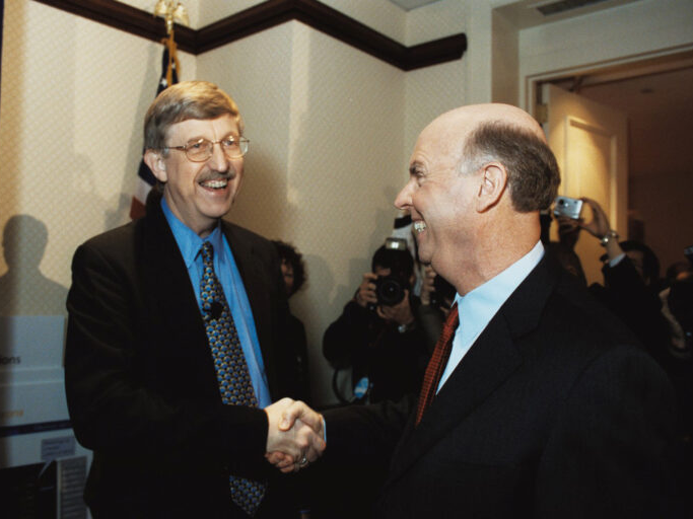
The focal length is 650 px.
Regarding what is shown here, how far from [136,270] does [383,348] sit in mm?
1369

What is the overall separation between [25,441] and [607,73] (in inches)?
138

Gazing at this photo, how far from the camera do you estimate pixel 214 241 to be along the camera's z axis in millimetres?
1720

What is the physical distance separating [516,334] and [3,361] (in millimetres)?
2157

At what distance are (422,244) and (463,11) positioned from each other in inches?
99.0

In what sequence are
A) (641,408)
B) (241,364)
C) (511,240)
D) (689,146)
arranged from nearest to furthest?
1. (641,408)
2. (511,240)
3. (241,364)
4. (689,146)

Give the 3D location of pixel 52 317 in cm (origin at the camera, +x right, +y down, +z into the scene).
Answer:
(-120, 24, 262)

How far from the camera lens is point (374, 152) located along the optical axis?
136 inches

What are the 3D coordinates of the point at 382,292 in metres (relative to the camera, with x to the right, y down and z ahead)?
(0.14, 0.13, 2.63)

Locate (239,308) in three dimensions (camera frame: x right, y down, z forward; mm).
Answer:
(-277, 128, 1685)

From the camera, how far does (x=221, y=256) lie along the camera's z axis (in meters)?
1.74

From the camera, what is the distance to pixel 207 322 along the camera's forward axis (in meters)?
1.57

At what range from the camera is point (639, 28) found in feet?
10.3

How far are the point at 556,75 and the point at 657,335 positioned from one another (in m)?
1.56

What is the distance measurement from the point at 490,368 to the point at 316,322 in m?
2.15

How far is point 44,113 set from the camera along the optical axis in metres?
2.67

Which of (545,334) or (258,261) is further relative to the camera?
(258,261)

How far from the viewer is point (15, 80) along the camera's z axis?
2.58 m

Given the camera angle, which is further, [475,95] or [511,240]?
[475,95]

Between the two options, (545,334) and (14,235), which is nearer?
(545,334)

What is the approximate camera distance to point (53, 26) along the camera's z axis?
2712 mm

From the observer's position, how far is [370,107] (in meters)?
3.42

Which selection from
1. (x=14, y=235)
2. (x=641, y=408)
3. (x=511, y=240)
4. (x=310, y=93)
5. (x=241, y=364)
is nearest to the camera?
(x=641, y=408)
